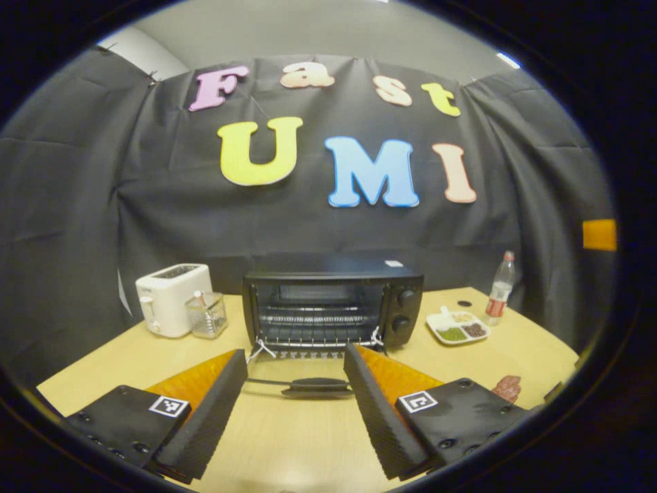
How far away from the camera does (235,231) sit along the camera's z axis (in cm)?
76.4

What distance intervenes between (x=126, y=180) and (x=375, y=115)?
1.167 metres

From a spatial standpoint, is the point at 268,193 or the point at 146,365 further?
the point at 268,193

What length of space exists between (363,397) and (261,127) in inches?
37.87

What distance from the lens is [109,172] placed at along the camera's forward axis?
530 mm

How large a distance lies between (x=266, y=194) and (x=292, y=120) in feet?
1.245

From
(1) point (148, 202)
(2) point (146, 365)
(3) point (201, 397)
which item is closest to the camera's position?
(3) point (201, 397)

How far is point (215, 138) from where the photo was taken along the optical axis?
2.346 feet

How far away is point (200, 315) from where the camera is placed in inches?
18.00

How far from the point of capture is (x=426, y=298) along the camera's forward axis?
74.0 cm

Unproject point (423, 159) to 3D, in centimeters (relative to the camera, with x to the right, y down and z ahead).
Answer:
(43.4, -42.5, 82.7)

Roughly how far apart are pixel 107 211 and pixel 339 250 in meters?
1.002

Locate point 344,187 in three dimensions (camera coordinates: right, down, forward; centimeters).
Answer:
(6.6, -24.9, 80.1)

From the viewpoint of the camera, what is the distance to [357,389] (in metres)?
0.104

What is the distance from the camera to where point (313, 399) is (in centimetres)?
29.0

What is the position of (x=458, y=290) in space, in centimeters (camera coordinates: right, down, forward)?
(55.5, 19.8, 78.4)

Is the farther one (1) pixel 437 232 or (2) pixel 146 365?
(1) pixel 437 232

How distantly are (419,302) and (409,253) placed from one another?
1.447 ft

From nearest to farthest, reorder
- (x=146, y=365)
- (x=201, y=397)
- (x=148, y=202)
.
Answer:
(x=201, y=397)
(x=146, y=365)
(x=148, y=202)

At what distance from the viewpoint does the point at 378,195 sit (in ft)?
2.685

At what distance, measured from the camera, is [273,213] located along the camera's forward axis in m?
0.778

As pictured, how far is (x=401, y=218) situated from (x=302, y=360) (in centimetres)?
66.9
